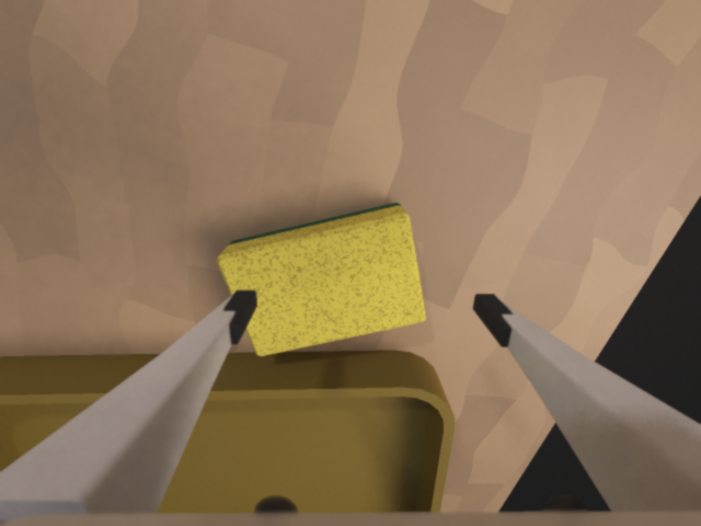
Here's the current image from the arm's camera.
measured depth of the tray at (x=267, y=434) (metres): 0.244
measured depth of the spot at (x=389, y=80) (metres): 0.160
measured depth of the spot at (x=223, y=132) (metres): 0.166
